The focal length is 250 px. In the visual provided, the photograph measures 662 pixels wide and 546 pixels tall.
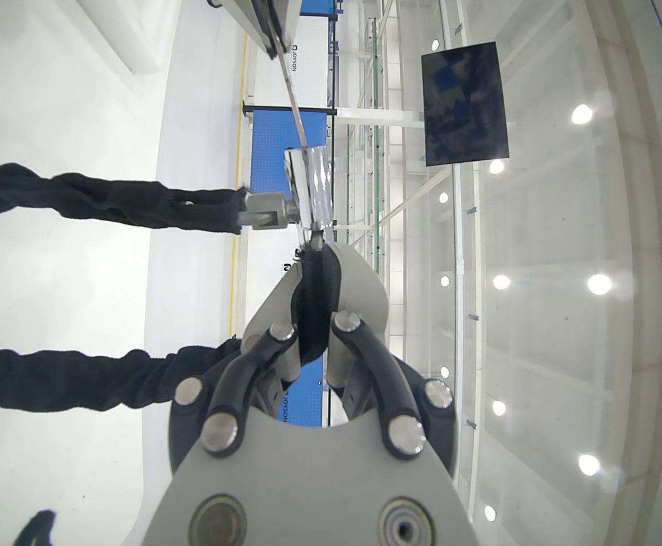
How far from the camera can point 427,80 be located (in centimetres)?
286.6

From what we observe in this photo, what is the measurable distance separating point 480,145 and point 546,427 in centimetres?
392.9

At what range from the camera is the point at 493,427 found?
3661 millimetres

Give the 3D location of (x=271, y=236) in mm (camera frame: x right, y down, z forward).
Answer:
(-669, -318, 2827)

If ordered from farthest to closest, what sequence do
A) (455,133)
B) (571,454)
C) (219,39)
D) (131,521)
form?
(571,454) > (455,133) > (219,39) > (131,521)

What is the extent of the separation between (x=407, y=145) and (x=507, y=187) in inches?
72.14

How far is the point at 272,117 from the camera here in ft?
9.15

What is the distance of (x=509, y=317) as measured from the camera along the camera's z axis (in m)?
3.66

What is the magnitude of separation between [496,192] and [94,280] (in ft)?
14.84

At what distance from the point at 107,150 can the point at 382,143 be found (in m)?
5.15

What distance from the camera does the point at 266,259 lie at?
281.8 centimetres

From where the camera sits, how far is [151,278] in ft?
4.36

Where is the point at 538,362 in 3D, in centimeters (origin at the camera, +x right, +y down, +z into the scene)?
(296.8, 139.1, 345.8)

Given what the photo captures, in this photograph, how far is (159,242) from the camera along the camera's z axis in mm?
1382

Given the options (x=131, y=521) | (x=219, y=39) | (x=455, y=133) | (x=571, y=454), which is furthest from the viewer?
(x=571, y=454)

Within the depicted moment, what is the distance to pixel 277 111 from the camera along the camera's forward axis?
9.147 feet

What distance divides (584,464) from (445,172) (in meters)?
4.56

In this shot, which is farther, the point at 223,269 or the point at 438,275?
the point at 438,275

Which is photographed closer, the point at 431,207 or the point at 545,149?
the point at 545,149

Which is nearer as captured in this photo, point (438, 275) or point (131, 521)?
point (131, 521)

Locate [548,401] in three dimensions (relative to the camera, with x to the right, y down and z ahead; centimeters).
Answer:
(307.1, 192.5, 335.2)

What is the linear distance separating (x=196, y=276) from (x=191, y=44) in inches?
64.18

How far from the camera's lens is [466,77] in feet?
8.80
